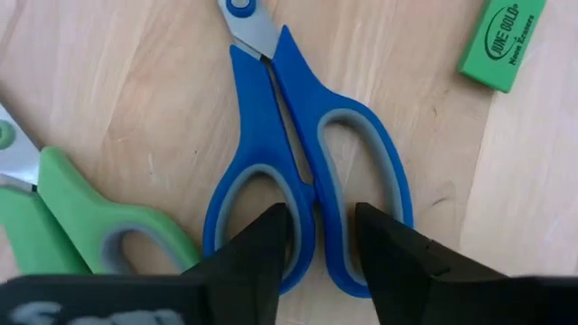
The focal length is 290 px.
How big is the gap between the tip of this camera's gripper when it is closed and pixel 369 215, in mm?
23

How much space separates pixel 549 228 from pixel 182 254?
0.414 feet

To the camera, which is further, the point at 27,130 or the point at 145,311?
the point at 27,130

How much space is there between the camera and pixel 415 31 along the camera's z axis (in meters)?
0.10

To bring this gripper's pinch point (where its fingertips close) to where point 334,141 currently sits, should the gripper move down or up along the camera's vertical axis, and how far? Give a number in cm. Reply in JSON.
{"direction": "up", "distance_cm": 2.6}

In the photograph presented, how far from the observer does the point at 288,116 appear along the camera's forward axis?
100 millimetres

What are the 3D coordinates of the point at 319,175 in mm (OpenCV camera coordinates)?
(9, 4, 95)

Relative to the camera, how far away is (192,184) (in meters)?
0.10

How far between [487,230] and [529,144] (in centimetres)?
3.5

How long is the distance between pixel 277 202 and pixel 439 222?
0.06m

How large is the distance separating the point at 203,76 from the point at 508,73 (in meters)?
0.11

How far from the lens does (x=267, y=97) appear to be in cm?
9.5

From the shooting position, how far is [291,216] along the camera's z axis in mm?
96

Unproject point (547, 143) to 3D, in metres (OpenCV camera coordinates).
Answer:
(0.093, -0.007, 0.104)

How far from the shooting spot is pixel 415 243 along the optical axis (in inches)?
2.83

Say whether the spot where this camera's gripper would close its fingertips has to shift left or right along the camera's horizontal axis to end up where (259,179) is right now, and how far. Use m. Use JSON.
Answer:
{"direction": "left", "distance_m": 0.021}

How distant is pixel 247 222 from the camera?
0.10 meters

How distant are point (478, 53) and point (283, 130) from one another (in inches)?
2.88

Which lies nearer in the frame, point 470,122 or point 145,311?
point 145,311

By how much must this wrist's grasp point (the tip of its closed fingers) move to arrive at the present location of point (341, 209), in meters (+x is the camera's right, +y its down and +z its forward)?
(0.006, -0.003, -0.013)

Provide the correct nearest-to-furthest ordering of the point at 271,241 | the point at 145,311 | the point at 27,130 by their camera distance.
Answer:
the point at 145,311
the point at 271,241
the point at 27,130

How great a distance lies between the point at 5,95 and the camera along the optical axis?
9.8 cm

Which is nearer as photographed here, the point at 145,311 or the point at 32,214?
the point at 145,311

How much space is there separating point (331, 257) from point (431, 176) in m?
0.04

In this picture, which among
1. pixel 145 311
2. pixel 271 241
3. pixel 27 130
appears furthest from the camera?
pixel 27 130

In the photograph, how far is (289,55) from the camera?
0.318ft

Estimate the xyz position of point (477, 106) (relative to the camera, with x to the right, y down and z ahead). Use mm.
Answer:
(67, -20, 104)
